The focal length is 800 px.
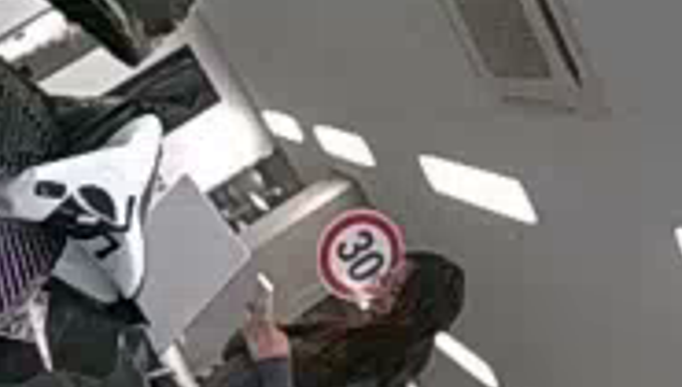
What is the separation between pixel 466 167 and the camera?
466.2cm

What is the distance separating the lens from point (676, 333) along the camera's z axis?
3.674m

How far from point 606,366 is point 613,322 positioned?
47.4 centimetres

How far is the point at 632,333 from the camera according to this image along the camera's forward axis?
13.253ft

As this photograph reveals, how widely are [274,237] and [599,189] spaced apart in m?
4.107

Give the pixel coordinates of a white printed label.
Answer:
(123,211)

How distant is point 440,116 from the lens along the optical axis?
4586 mm

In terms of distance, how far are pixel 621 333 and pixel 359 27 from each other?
2278mm

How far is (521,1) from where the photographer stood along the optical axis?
328.1cm

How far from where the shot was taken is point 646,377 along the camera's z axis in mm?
4155

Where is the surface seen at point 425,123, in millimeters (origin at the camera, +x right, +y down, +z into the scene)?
(499, -418, 4800)

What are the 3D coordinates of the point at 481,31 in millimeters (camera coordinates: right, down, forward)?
(636, -743, 3686)

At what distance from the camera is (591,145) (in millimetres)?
3423

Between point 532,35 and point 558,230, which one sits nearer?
point 532,35

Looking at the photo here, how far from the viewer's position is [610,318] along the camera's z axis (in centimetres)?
414.9

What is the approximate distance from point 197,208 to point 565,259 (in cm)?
303.6
